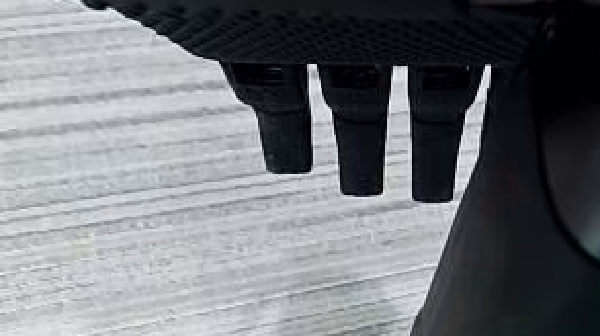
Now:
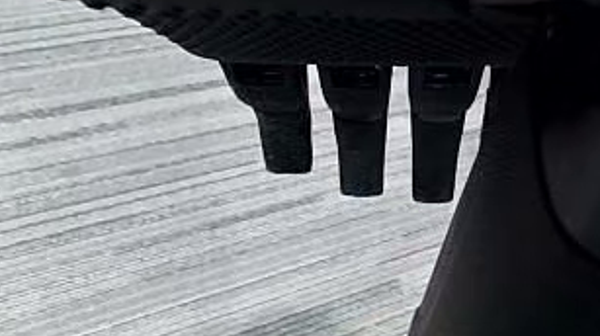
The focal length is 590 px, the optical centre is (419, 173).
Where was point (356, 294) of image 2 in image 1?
hidden
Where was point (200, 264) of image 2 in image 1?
[344, 252]
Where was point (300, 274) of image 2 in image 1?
hidden
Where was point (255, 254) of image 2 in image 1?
[397, 249]
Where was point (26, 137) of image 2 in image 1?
[196, 110]
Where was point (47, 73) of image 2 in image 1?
hidden
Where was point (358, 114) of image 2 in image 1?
on the gripper
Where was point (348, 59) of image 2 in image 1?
on the gripper
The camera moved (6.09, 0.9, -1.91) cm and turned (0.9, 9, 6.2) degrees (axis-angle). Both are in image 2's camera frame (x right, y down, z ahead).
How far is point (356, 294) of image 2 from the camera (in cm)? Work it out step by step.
Match in image 1: hidden, so can't triangulate
Depth ≈ 60.4 cm
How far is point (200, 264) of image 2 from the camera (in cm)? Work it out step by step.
Match in image 1: (344, 252)
Lens distortion: small
With the camera's turn undone = (344, 252) rotated by (-0.9, -9, -6.2) degrees = (257, 277)
Parallax in x = 257 - 200 = 57 px
Pixels from centre = 257 - 419 = -162 px
Depth = (focal length × move right - pixels from centre × move ahead) / parallax = (590 × 6.09 - (-162) × (-1.91)) / 57 = (3593.1 - 309.42) / 57 = 3283.68 / 57 = 57.6 cm
